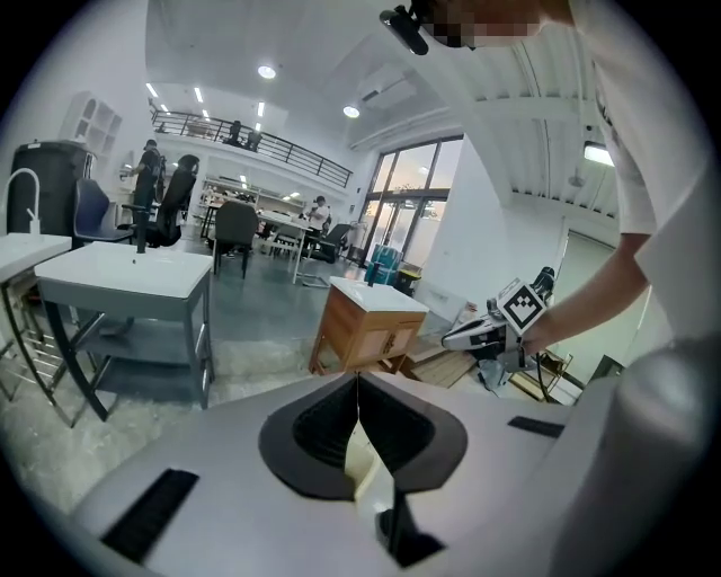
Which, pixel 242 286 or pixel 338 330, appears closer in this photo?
pixel 338 330

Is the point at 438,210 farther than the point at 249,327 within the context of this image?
Yes

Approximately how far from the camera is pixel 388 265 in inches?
128.70

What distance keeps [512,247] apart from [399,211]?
320.7 cm

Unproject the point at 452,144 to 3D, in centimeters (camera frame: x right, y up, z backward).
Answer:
(254.9, 390.4, -340.9)

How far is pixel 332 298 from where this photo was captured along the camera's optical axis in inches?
41.13

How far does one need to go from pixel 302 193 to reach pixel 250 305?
17.976ft

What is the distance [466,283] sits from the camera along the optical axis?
111.20 inches

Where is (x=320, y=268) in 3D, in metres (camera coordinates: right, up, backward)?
(-0.767, 0.425, -3.448)

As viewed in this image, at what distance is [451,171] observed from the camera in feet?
11.291

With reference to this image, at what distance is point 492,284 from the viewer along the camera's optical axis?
96.92 inches

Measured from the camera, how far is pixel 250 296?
1420mm

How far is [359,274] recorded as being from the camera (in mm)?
4210

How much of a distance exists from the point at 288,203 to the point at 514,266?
637.1 cm

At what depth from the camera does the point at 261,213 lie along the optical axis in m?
1.718

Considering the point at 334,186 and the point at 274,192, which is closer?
the point at 274,192

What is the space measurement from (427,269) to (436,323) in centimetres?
132.4
